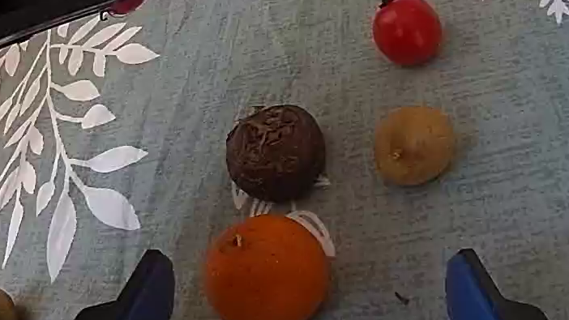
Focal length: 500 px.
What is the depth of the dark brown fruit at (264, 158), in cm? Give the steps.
True span ≈ 3.8 cm
Opposite edges: (226, 166), (326, 146)
Span in pixels = √((326 - 226)² + (166 - 146)²) = 102 px
Distance from the camera = focal length · true span / span in pixels = 500 · 3.8 / 102 = 18.6 cm
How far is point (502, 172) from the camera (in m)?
0.162
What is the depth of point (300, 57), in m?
0.240
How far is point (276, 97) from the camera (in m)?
0.228
